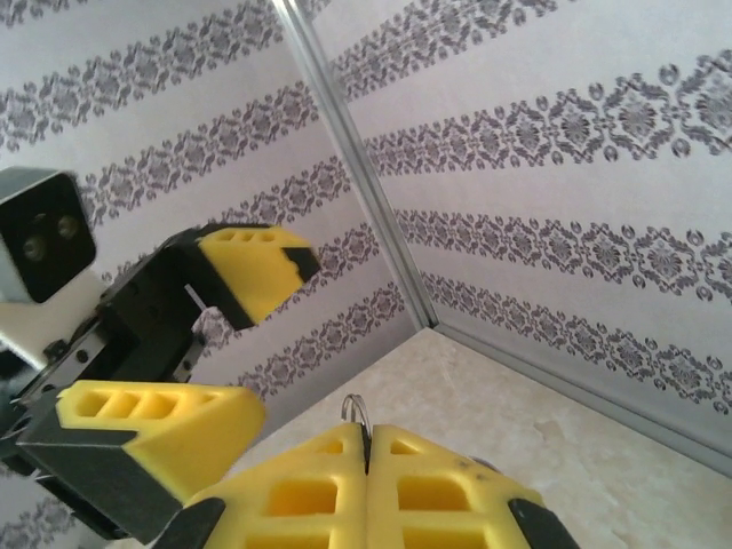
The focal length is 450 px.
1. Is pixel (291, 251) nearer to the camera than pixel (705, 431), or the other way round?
pixel (291, 251)
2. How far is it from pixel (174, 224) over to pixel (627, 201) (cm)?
62.7
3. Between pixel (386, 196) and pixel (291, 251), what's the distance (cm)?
61.9
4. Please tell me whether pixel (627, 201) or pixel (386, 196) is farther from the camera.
pixel (386, 196)
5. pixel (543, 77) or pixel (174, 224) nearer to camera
pixel (543, 77)
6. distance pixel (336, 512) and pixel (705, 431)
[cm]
55.8
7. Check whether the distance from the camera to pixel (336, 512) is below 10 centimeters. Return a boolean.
true
